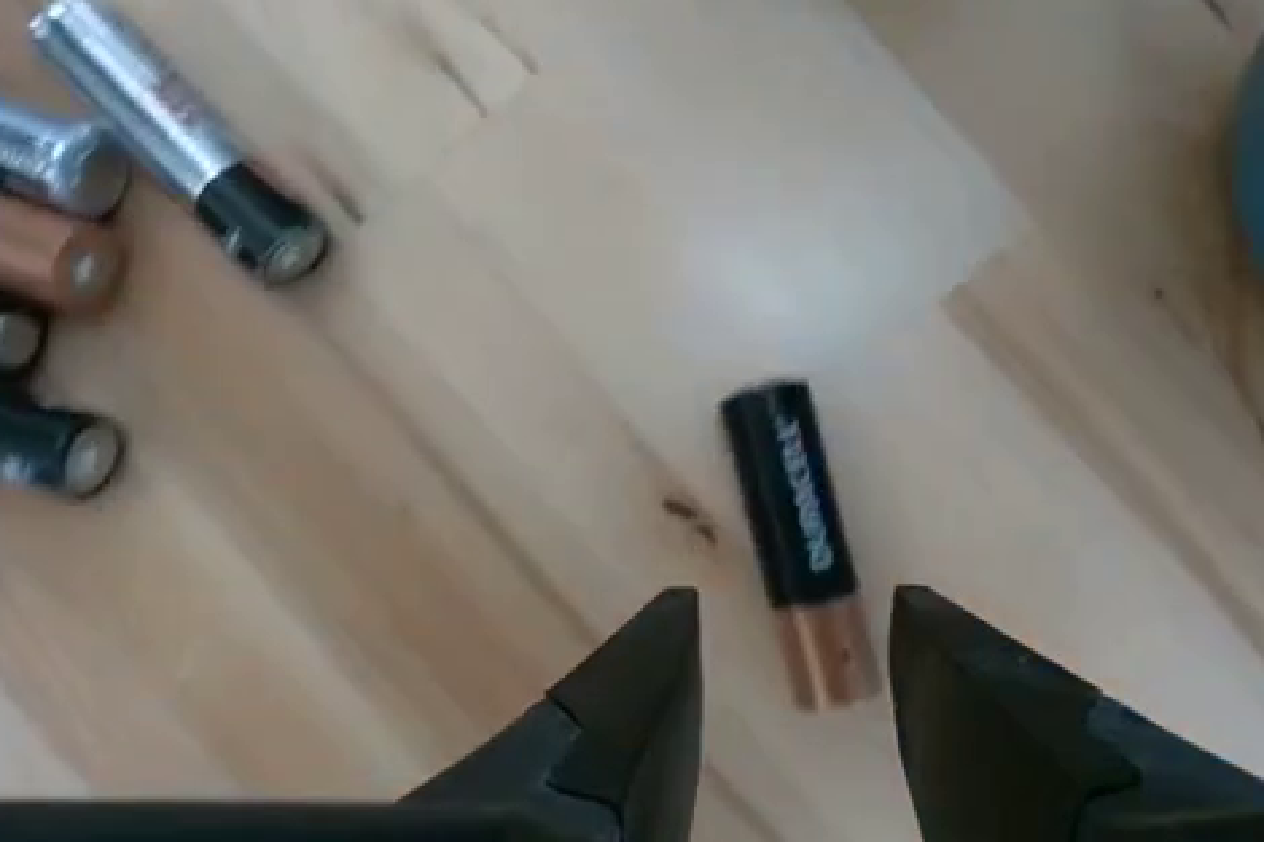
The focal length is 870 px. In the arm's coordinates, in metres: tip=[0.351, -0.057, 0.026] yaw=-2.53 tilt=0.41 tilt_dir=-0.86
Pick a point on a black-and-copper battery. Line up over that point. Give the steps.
Black-and-copper battery: at (775, 442)
Going straight down, the gripper lands at: (783, 618)
Offset right in the picture ≈ -0.001 m
Offset up in the picture ≈ 0.025 m
Picture right, in the arm's axes = (cos(yaw), sin(yaw)) = (cos(-2.53), sin(-2.53)) = (-0.819, -0.574)
Picture up, in the arm's axes = (-sin(yaw), cos(yaw)) = (0.574, -0.819)
Move = offset right * picture right + offset up * picture up = -0.001 * (-0.819, -0.574) + 0.025 * (0.574, -0.819) = (0.015, -0.020) m
Goal = tip + move = (0.351, -0.057) + (0.015, -0.020) = (0.366, -0.077) m
Distance to move = sqrt(0.015^2 + (-0.020)^2) = 0.025 m
Already lined up (within 0.02 m)? 0.025 >= 0.02, so no
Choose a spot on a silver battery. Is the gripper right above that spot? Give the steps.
Silver battery: at (122, 79)
Going straight down, the gripper lands at: (783, 618)
Offset right in the picture ≈ -0.097 m
Offset up in the picture ≈ 0.078 m
Picture right, in the arm's axes = (cos(yaw), sin(yaw)) = (cos(-2.53), sin(-2.53)) = (-0.819, -0.574)
Picture up, in the arm's axes = (-sin(yaw), cos(yaw)) = (0.574, -0.819)
Move = offset right * picture right + offset up * picture up = -0.097 * (-0.819, -0.574) + 0.078 * (0.574, -0.819) = (0.124, -0.008) m
Goal = tip + move = (0.351, -0.057) + (0.124, -0.008) = (0.475, -0.065) m
Distance to move = sqrt(0.124^2 + (-0.008)^2) = 0.124 m
Lined up (within 0.02 m)? 0.124 >= 0.02, so no
